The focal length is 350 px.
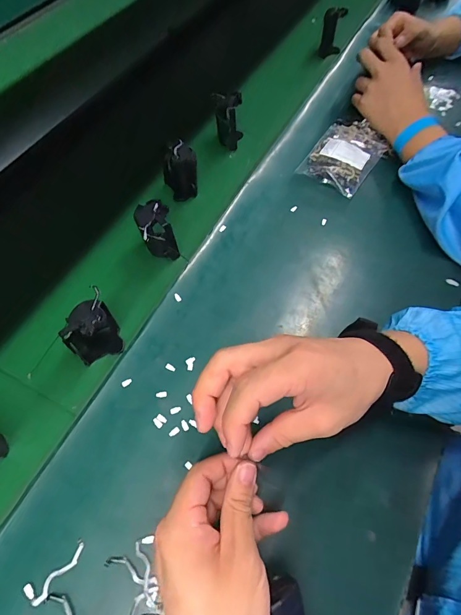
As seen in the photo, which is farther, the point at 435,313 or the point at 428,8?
the point at 428,8

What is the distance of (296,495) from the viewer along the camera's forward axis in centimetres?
34.5

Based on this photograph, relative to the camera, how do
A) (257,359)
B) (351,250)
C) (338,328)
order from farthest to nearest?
1. (351,250)
2. (338,328)
3. (257,359)

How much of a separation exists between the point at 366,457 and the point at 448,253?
29.4cm

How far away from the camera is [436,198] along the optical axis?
0.452 m

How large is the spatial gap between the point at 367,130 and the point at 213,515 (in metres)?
0.588

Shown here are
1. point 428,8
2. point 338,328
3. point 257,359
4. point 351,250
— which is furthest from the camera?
point 428,8

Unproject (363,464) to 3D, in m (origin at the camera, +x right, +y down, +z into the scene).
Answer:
(0.134, 0.157, 0.351)

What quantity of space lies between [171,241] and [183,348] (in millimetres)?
130

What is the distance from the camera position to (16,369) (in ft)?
1.305

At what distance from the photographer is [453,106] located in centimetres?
58.5

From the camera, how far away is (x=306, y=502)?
34.2 cm

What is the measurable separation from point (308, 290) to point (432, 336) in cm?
16.2

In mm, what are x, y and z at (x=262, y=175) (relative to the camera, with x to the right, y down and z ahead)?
(46, -192, 510)

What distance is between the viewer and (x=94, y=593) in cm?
29.4

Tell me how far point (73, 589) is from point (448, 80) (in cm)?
90.0

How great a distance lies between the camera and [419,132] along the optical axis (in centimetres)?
48.1

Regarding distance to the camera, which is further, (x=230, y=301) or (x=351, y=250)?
(x=351, y=250)

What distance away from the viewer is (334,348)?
0.260 meters

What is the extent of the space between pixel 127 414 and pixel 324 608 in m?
0.248

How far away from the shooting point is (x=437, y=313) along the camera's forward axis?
1.050 ft

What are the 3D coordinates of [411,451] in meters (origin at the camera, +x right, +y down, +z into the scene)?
(0.183, 0.146, 0.353)

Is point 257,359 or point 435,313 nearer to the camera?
point 257,359
